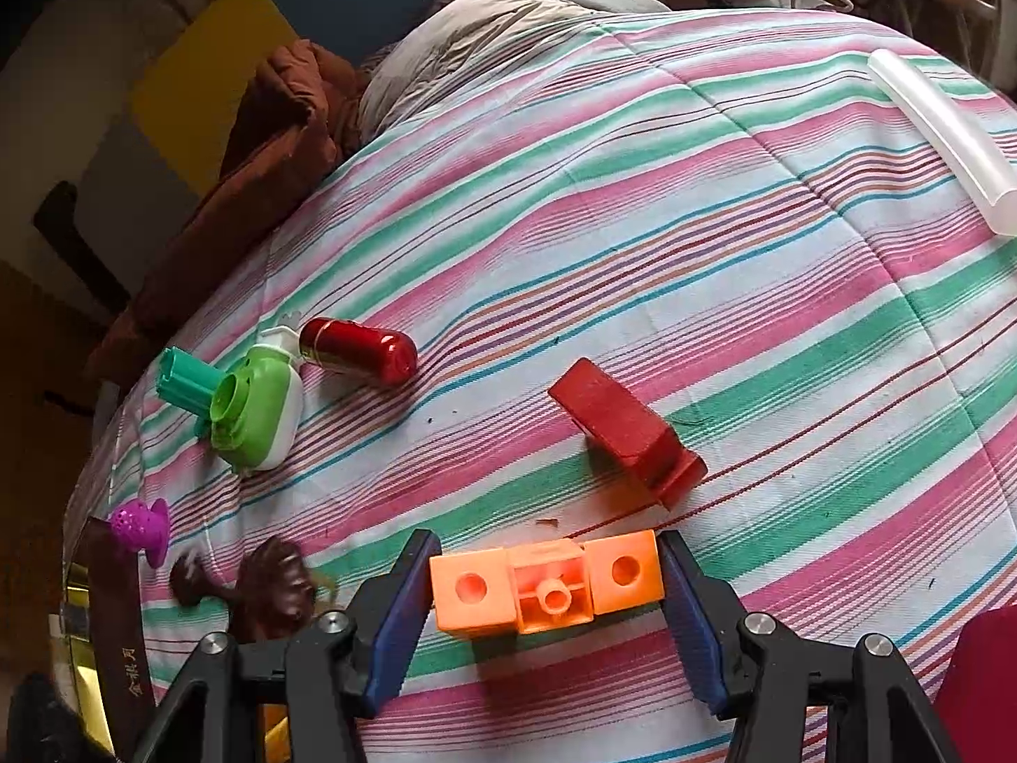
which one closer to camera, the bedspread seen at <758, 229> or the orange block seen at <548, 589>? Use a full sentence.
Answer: Of the bedspread seen at <758, 229> and the orange block seen at <548, 589>, the shallower in depth is the orange block.
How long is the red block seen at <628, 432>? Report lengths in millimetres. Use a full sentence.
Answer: The span of the red block seen at <628, 432> along its longest direction is 47 millimetres.
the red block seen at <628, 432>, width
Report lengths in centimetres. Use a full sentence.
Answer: The width of the red block seen at <628, 432> is 1.6 centimetres.
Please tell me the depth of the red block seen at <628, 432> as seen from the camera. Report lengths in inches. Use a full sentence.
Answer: In this image, the depth of the red block seen at <628, 432> is roughly 4.3 inches.
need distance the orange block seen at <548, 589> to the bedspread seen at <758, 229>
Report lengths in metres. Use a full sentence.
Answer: The real-world distance between the orange block seen at <548, 589> and the bedspread seen at <758, 229> is approximately 0.154 metres.
